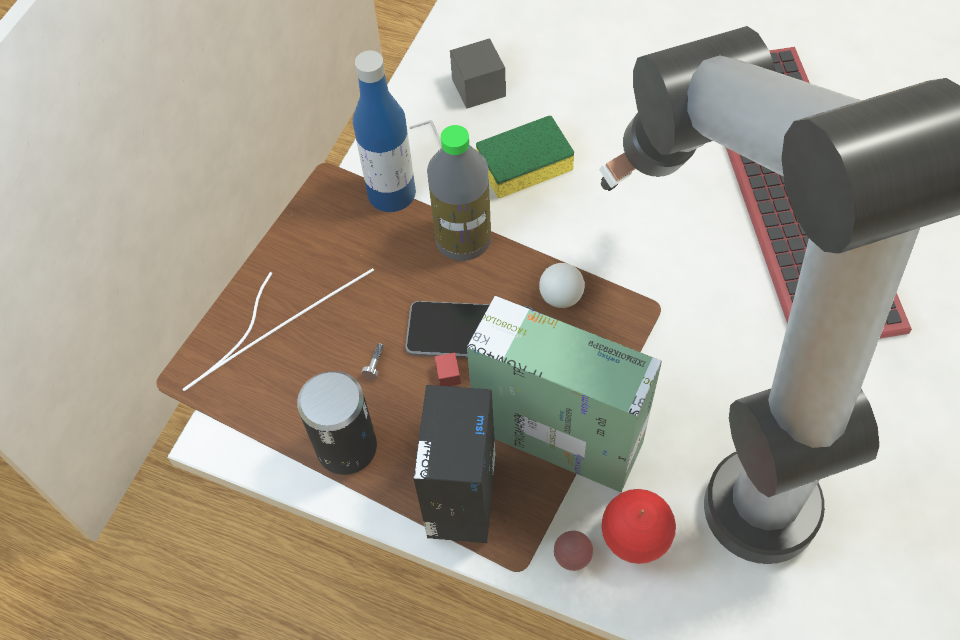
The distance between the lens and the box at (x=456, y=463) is 1.00 metres.
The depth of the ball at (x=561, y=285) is 1.23 metres.
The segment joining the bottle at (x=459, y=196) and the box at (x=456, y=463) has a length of 0.33 metres.
